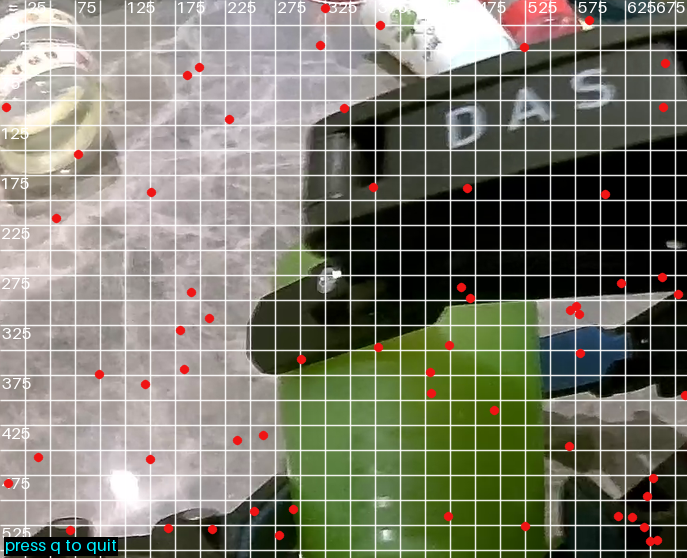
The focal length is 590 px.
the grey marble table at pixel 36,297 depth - 20 cm
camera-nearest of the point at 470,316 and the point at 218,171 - the point at 470,316
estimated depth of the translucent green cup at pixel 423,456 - 11 cm
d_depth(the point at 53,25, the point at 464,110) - 16 cm
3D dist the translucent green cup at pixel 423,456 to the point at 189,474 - 8 cm
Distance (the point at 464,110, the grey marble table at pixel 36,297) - 18 cm
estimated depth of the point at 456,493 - 11 cm
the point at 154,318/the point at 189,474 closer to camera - the point at 189,474
